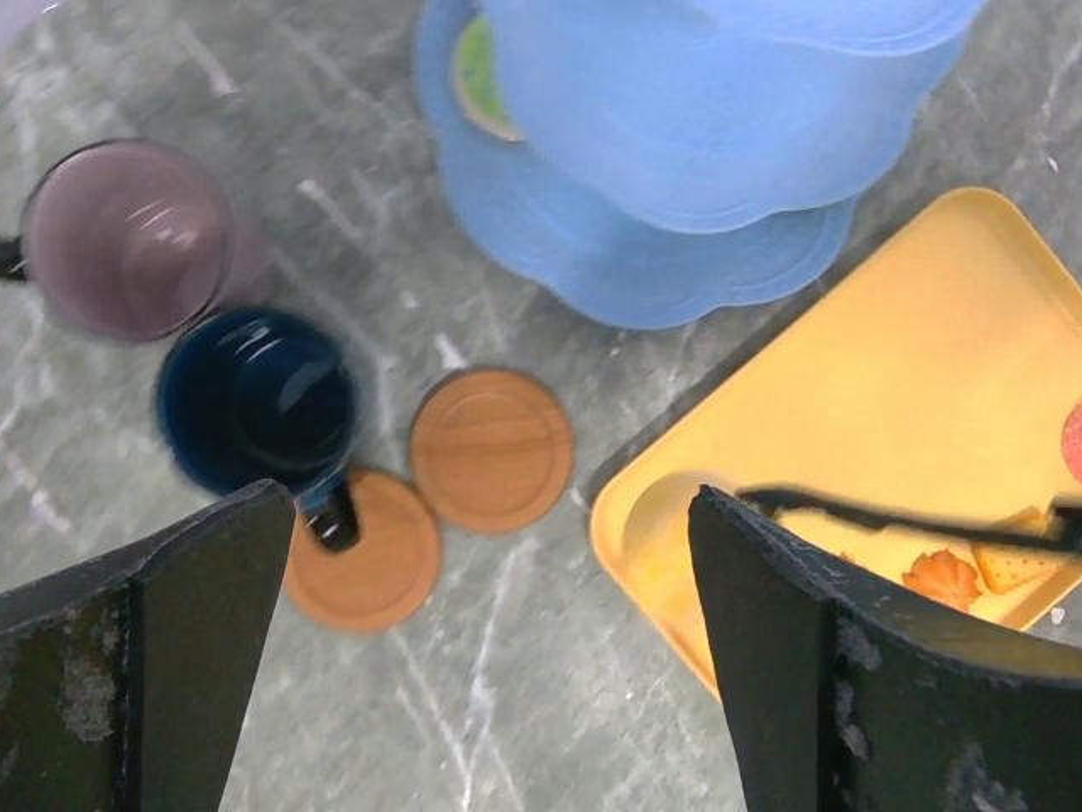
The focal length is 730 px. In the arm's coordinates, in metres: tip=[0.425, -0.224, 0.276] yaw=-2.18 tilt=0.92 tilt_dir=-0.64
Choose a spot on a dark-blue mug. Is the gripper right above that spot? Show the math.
Dark-blue mug: at (256, 398)
Where the gripper would land: (486, 457)
Offset right in the image ≈ -0.125 m
Offset up in the image ≈ 0.031 m
Image right, in the arm's axes = (cos(yaw), sin(yaw)) = (cos(-2.18), sin(-2.18)) = (-0.572, -0.820)
Image up, in the arm's axes = (-sin(yaw), cos(yaw)) = (0.820, -0.572)
Move = offset right × image right + offset up × image up = -0.125 × (-0.572, -0.820) + 0.031 × (0.820, -0.572) = (0.097, 0.085) m
New position = tip + move = (0.425, -0.224) + (0.097, 0.085) = (0.522, -0.139) m
Distance to move = √(0.097² + 0.085²) = 0.129 m
Lined up (within 0.02 m)? 0.129 ≥ 0.02, so no
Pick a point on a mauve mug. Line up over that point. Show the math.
Mauve mug: at (136, 252)
Where the gripper would land: (486, 457)
Offset right in the image ≈ -0.185 m
Offset up in the image ≈ 0.105 m
Image right, in the arm's axes = (cos(yaw), sin(yaw)) = (cos(-2.18), sin(-2.18)) = (-0.572, -0.820)
Image up, in the arm's axes = (-sin(yaw), cos(yaw)) = (0.820, -0.572)
Move = offset right × image right + offset up × image up = -0.185 × (-0.572, -0.820) + 0.105 × (0.820, -0.572) = (0.192, 0.092) m
New position = tip + move = (0.425, -0.224) + (0.192, 0.092) = (0.617, -0.132) m
Distance to move = √(0.192² + 0.092²) = 0.213 m
Lined up before the move (within 0.02 m)? 0.213 ≥ 0.02, so no
